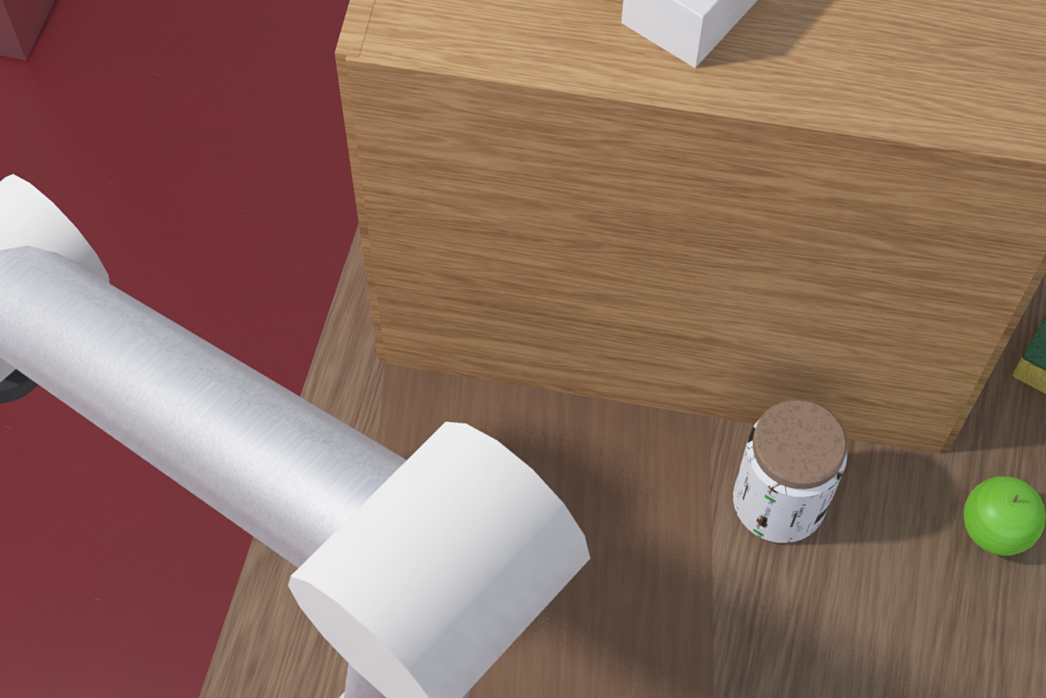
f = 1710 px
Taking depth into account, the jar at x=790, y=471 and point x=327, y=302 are 1.12 m apart.
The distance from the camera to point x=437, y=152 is 1.18 m.
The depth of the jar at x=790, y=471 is 1.30 m.
